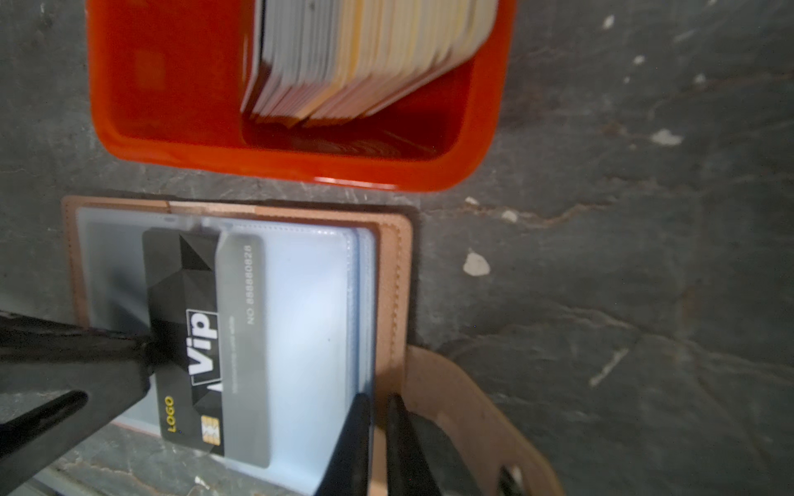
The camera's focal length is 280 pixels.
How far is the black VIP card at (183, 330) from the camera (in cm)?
11.0
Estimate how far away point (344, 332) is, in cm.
9.2
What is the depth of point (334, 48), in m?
0.052
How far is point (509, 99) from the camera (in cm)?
7.9
